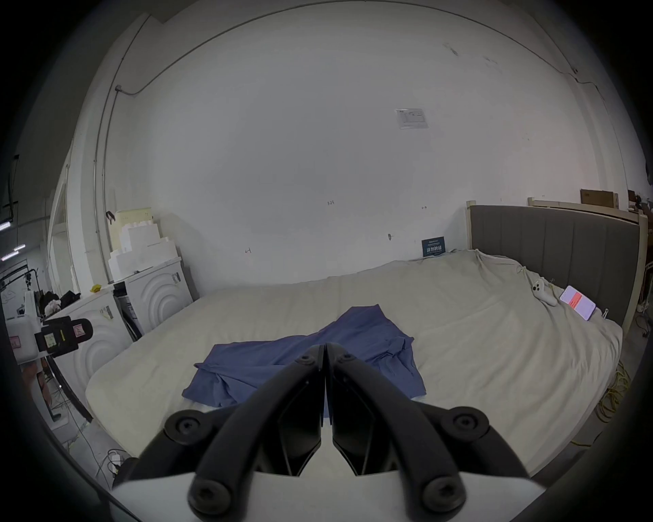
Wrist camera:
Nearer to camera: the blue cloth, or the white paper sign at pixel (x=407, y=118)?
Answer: blue cloth
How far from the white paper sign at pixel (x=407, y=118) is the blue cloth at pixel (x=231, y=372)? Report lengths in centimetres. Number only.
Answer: 164.4
